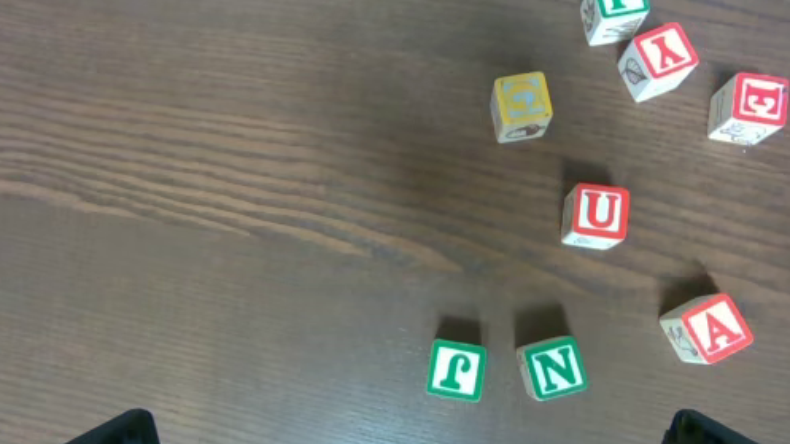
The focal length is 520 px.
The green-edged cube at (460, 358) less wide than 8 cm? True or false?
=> true
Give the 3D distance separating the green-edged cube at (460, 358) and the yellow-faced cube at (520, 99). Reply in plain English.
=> The Euclidean distance from the green-edged cube at (460, 358) to the yellow-faced cube at (520, 99) measures 15.8 cm.
